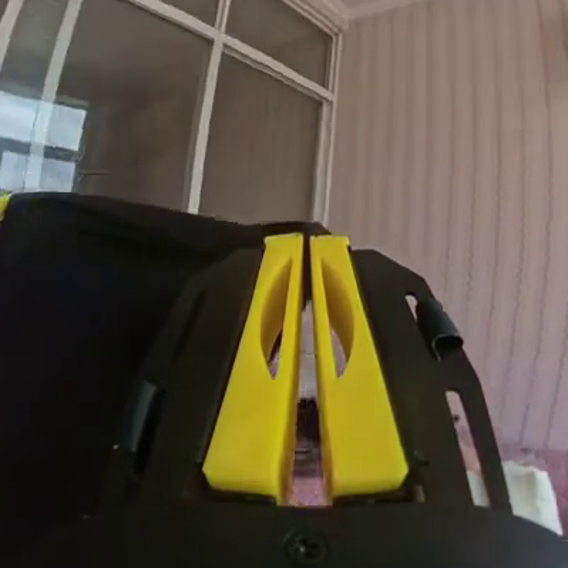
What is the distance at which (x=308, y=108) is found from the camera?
88.44 inches

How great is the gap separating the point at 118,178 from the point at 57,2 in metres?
0.80

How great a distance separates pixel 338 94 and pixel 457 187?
3.405ft

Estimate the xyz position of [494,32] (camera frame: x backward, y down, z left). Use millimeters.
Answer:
(-1606, -1285, -1101)

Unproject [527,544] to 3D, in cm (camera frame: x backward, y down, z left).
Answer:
(-4.5, 3.9, -3.4)

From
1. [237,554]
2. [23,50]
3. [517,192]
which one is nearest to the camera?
[237,554]

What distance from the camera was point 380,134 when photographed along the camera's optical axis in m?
2.12

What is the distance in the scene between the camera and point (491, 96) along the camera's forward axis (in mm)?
1661

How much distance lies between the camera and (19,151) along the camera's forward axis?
4.193 feet

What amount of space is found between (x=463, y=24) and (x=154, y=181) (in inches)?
72.48

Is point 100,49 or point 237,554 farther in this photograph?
point 100,49

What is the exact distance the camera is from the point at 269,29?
1.95m

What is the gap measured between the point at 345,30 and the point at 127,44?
1.53m

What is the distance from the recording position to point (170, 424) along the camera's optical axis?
0.227ft

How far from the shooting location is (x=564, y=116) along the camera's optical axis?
141.3cm

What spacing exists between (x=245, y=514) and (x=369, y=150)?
2328 mm

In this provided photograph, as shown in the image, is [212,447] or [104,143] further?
[104,143]

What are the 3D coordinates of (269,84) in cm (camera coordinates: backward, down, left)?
(-203.4, -110.8, 8.9)

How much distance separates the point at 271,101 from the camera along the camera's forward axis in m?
2.07

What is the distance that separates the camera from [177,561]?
0.05 m

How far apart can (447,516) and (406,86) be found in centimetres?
236.0

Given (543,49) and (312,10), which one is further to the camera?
(312,10)

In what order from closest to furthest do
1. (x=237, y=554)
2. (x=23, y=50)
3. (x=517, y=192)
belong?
(x=237, y=554), (x=23, y=50), (x=517, y=192)
